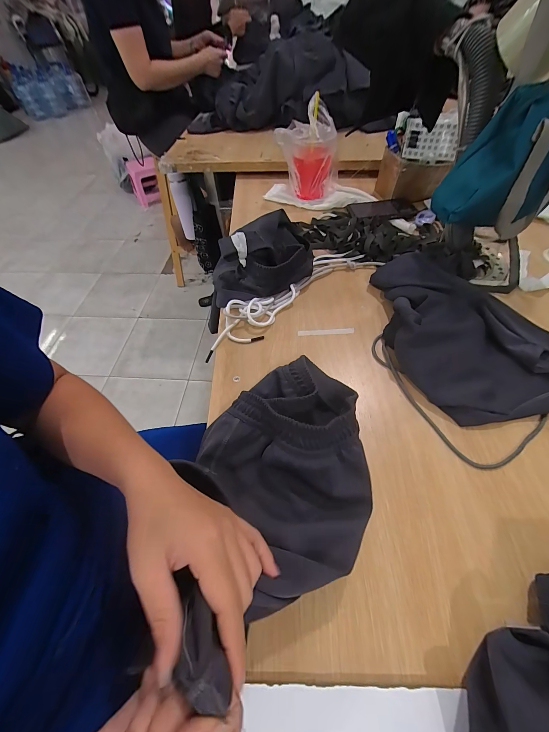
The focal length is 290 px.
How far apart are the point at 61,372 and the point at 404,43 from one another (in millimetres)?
790

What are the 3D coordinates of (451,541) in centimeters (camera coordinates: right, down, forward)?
(19.6, 19.4, 31.7)

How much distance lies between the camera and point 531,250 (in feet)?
2.01

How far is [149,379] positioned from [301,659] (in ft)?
4.31

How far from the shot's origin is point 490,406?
38.9 centimetres

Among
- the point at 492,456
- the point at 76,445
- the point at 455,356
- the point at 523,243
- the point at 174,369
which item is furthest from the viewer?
the point at 174,369

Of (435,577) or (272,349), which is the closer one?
(435,577)

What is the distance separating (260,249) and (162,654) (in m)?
0.52

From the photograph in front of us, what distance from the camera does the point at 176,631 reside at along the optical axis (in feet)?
0.60

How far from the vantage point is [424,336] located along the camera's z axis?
16.35 inches

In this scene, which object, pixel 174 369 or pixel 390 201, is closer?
pixel 390 201

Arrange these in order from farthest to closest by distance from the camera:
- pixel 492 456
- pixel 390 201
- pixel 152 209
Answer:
pixel 152 209, pixel 390 201, pixel 492 456

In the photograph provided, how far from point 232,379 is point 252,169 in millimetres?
738

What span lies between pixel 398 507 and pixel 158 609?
270mm

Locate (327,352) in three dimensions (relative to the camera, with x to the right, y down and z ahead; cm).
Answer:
(9.0, -2.4, 48.9)

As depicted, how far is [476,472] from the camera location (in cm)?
36.0

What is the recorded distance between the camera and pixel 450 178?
0.46 metres

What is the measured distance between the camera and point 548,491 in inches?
13.45

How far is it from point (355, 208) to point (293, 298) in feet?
1.23

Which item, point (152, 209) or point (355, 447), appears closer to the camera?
point (355, 447)

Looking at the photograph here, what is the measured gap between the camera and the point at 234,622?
0.596 feet

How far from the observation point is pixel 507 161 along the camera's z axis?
0.39 metres

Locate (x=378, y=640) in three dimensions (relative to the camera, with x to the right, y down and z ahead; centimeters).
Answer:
(9.9, 26.1, 27.4)
